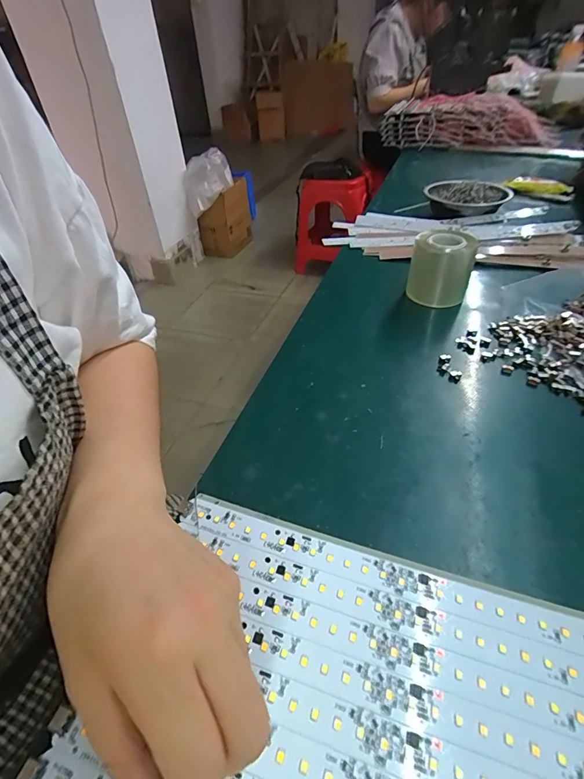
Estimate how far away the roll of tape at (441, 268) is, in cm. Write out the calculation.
Endpoints: (450, 228), (434, 308)
Actual size ~ 9.2 cm
Size in the image = sqrt((450 - 434)**2 + (308 - 228)**2) = 82 px
Focal length ~ 390 px
Depth = focal length * actual size / size in the image = 390 * 9.2 / 82 = 43.8 cm
